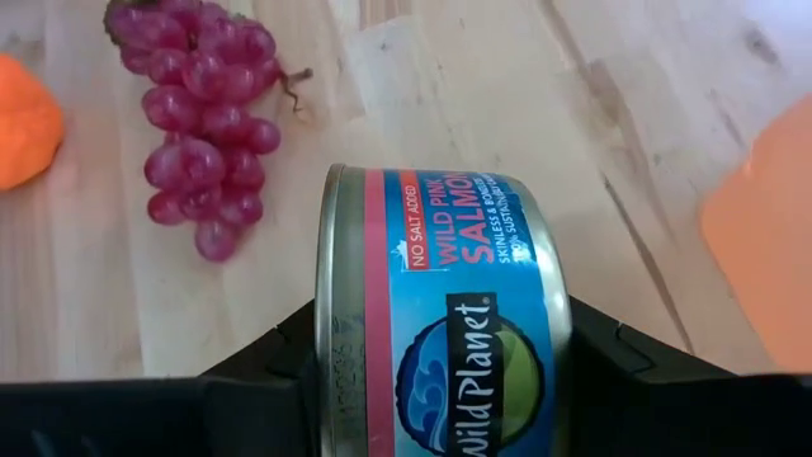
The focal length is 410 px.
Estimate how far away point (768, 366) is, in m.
0.145
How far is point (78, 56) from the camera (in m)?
0.247
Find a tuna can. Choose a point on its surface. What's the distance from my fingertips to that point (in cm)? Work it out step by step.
Where the fingertips would meet: pixel (444, 294), depth ≈ 10.9 cm
Tuna can: pixel (444, 324), depth ≈ 6.8 cm
Ahead = object depth − fingertip depth = 6.8 − 10.9 = -4.1 cm
Right of the fingertips ≈ -0.4 cm
Down from the fingertips ≈ -0.2 cm
Straight-line distance = √(ahead² + right² + down²) = √((-4.1)² + (-0.4)² + (-0.2)²) = 4.1 cm
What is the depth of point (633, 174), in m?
0.171
